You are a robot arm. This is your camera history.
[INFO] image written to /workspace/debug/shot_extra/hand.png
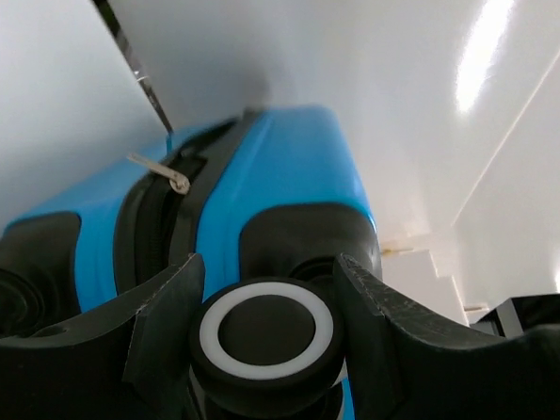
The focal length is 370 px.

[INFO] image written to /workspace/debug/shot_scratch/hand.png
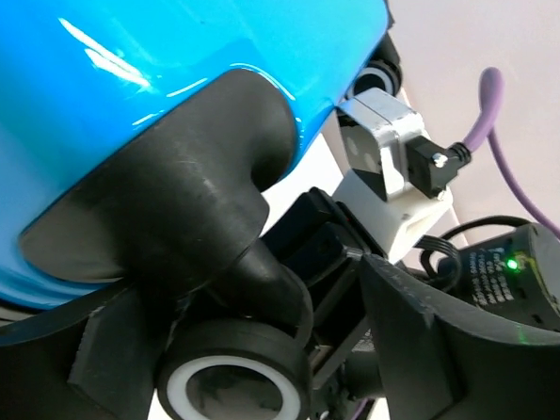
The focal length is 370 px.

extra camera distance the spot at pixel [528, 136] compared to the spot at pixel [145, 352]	43.8 cm
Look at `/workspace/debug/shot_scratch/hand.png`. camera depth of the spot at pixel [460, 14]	53.9 cm
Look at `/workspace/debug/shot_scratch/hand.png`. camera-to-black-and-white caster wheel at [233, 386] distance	12.2 cm
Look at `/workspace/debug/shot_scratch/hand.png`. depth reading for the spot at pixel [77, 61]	8.3 cm
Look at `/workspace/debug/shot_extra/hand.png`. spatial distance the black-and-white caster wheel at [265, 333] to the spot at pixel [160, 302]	3.5 cm
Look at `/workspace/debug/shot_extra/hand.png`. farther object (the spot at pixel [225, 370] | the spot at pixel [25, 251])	The spot at pixel [25, 251]
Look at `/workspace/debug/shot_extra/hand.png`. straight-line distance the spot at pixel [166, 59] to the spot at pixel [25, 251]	33.0 cm
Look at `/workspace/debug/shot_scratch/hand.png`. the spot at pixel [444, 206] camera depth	16.9 cm
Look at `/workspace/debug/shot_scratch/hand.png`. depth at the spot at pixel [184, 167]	9.4 cm
